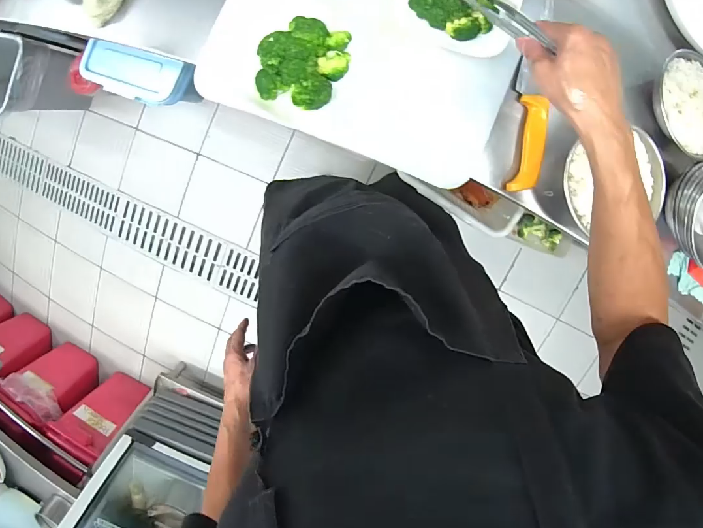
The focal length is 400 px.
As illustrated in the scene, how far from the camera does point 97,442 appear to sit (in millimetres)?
1172

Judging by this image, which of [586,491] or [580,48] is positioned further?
[580,48]

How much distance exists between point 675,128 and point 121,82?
1220mm

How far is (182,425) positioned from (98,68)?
1.205 meters

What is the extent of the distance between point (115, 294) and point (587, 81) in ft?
5.859

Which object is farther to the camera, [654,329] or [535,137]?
[535,137]

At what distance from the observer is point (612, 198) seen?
0.942ft

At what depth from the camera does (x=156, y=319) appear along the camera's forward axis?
1568 mm

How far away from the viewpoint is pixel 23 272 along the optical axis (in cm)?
151.1

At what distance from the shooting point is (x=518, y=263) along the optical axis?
1.445m

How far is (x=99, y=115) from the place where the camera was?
133.0 centimetres

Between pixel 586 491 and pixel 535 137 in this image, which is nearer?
pixel 586 491

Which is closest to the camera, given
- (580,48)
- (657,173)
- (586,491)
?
(586,491)

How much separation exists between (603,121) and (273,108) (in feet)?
1.207

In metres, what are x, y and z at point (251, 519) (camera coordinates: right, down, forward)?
(-0.065, 0.160, 0.210)

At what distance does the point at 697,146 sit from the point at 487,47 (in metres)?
0.359

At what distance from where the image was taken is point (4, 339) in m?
1.321

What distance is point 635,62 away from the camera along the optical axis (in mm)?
454

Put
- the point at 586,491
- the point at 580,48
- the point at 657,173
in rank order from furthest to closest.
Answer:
the point at 657,173 > the point at 580,48 > the point at 586,491

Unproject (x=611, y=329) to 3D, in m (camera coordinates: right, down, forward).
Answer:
(0.251, 0.062, 0.326)

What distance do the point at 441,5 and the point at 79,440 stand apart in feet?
5.341

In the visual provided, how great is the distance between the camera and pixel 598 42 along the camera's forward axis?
252mm

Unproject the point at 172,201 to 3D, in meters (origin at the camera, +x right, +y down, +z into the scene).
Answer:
(-0.688, -0.240, 1.417)
